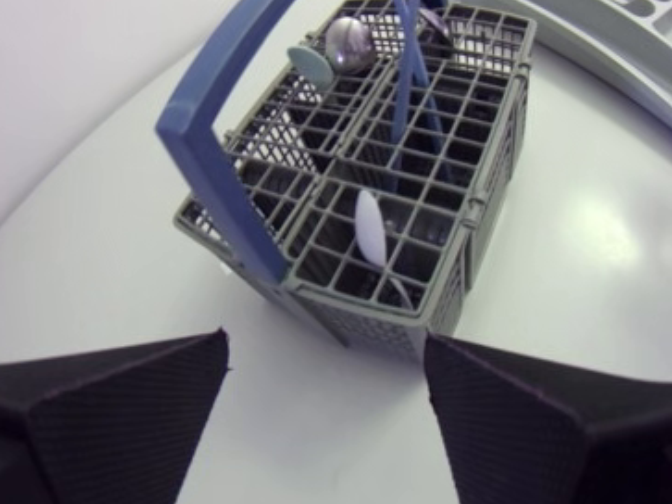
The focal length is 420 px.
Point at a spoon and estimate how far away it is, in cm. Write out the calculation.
Location: (347, 39)
Endpoints: (324, 45), (373, 45)
Apparent span = 373 - 324 = 49 px
Physical span: about 2.8 cm
Distance = focal length * physical span / apparent span = 420 * 2.8 / 49 = 24.0 cm
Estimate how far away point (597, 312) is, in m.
0.244
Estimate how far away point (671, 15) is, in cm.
31.6
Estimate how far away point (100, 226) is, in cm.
41.7
